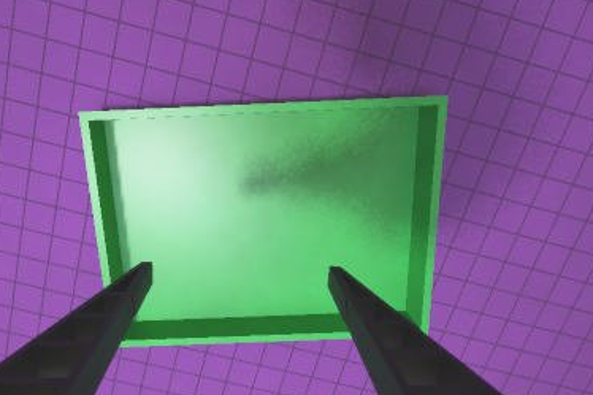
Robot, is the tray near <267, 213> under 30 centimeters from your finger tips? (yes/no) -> yes
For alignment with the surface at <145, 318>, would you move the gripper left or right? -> left
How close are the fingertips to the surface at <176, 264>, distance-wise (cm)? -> 15 centimeters
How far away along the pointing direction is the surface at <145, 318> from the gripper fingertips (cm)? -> 13 centimeters
